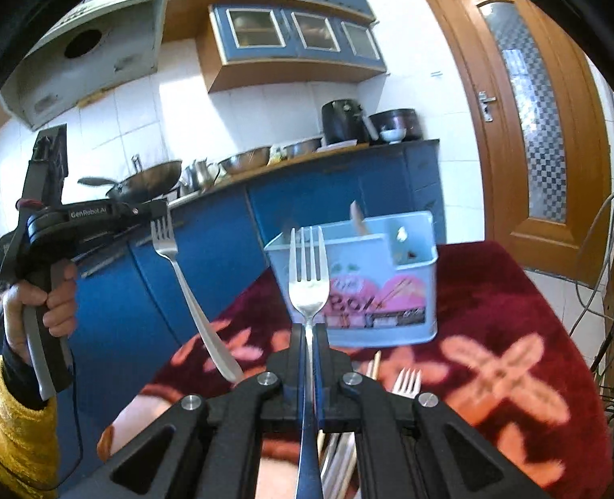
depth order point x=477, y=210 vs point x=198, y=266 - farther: Point x=477, y=210.
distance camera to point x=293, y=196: 818 millimeters.
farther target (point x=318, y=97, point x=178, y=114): Point x=318, y=97.
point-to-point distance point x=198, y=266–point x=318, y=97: 1319 millimeters.
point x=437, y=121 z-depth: 1230 millimeters.
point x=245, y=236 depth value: 747 millimeters.
